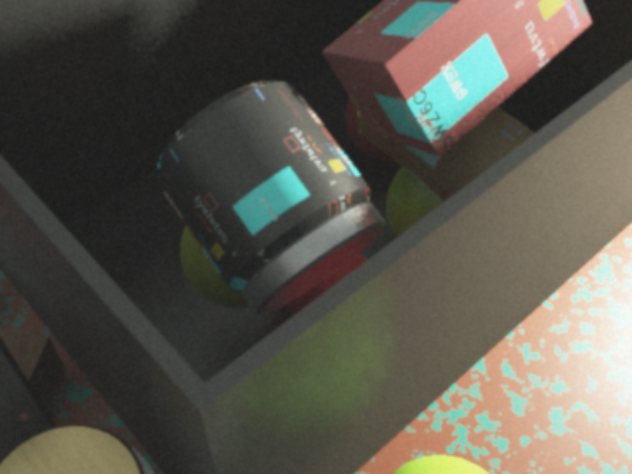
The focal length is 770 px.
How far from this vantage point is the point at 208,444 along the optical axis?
290mm

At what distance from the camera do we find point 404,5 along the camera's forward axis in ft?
1.444

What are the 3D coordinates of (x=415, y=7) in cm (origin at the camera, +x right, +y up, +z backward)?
(5.6, 12.7, -42.7)

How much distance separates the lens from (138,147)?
59.8 centimetres

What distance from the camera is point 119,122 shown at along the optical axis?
569 millimetres

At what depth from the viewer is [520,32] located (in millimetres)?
422

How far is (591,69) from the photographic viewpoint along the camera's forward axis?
1.820 feet

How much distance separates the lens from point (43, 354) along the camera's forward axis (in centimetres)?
48.6

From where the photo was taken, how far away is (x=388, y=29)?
42.5 centimetres

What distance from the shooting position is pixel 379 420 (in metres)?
0.439
